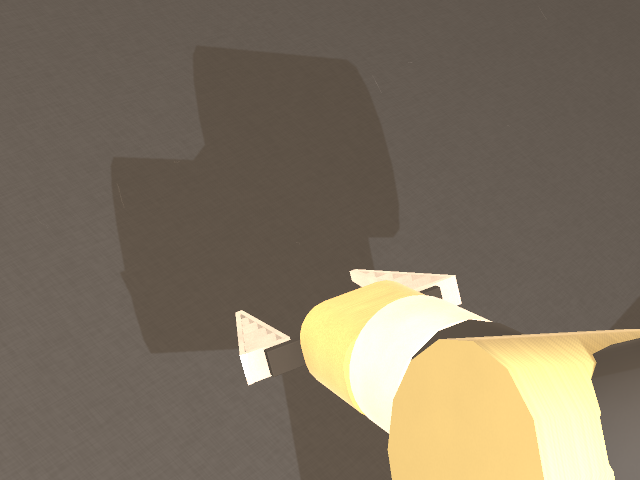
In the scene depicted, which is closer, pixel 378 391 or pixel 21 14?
pixel 378 391

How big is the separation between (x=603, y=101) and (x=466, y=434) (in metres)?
0.927

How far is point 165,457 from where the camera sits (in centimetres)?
72.3

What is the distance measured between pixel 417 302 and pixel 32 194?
15.99 inches

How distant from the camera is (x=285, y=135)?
39.15 inches

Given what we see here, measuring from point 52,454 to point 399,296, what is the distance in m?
0.259

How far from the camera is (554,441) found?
0.367 meters

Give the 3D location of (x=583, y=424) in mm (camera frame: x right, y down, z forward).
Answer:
(85, 60, 374)

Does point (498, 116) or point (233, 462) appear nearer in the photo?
point (233, 462)

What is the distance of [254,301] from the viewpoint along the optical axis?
84.5 centimetres

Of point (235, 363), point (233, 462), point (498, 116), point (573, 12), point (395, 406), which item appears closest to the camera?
point (395, 406)

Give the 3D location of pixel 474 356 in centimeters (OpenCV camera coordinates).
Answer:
(5.2, 3.9, 39.0)

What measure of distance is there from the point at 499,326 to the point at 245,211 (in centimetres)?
45.6

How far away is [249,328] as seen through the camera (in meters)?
0.631

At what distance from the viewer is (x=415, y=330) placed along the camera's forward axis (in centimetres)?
48.8

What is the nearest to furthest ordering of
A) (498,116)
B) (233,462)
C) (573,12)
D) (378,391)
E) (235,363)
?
1. (378,391)
2. (233,462)
3. (235,363)
4. (498,116)
5. (573,12)

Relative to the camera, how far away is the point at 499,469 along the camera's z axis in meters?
0.379

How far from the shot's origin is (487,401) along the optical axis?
384 mm

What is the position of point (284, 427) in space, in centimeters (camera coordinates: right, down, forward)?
(-2.4, 12.6, 77.7)

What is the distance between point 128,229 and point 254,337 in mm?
259

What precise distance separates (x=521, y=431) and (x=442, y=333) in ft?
0.347

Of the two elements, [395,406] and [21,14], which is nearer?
[395,406]

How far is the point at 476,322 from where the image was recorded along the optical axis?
0.475 m
